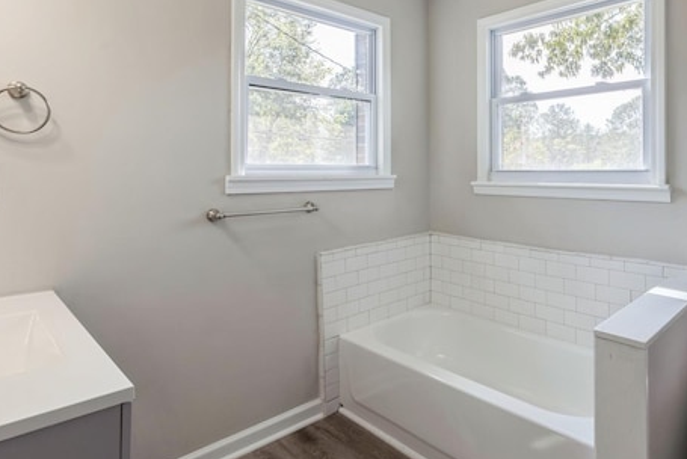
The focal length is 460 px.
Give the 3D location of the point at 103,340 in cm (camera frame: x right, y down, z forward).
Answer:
(-90, 41, 189)

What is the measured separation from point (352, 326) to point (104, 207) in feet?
4.57

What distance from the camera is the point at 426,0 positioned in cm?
286

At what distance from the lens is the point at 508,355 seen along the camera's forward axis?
8.35 feet

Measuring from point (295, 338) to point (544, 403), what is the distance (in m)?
1.33

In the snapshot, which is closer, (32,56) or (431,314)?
(32,56)

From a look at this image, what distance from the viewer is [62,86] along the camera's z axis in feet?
5.66

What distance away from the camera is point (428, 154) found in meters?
2.97

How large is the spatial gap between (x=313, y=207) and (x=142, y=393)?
1082mm

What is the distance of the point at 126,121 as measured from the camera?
6.11 feet

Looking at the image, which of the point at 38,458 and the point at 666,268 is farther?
the point at 666,268

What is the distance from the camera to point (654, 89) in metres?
1.90

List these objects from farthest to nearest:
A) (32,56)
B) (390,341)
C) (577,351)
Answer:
(390,341)
(577,351)
(32,56)

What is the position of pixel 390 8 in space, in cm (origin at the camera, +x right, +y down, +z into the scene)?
(29, -134, 266)

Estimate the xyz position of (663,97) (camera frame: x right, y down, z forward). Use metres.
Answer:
(1.43, -0.59, 1.87)

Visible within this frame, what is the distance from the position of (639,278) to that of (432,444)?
4.02 ft

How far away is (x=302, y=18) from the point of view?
238 centimetres

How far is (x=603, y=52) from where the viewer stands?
2118 millimetres

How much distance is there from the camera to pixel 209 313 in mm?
2151

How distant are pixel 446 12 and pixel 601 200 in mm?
1524

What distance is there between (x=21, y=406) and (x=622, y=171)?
233 centimetres

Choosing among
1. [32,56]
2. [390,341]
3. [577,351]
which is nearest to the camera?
[32,56]

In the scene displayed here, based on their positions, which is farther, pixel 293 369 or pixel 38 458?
pixel 293 369
